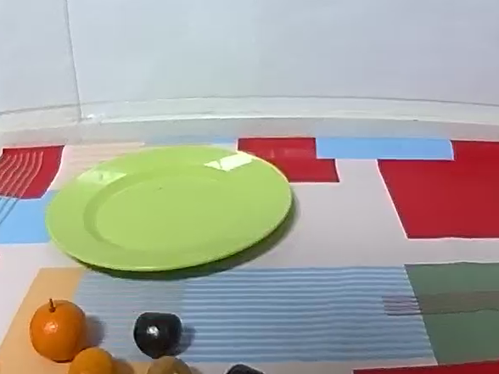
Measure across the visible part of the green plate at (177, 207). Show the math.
True size ≈ 21.8 cm
Opposite edges: (46, 223), (291, 193)
Apparent size = √((291 - 46)² + (223 - 193)²) = 247 px
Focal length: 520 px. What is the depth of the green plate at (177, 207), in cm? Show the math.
Distance = focal length · true size / apparent size = 520 · 21.8 / 247 = 45.9 cm
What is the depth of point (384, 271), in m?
0.40
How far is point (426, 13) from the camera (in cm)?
50.1
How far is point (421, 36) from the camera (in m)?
0.52
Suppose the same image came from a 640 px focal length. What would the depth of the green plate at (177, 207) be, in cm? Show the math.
Distance = focal length · true size / apparent size = 640 · 21.8 / 247 = 56.5 cm
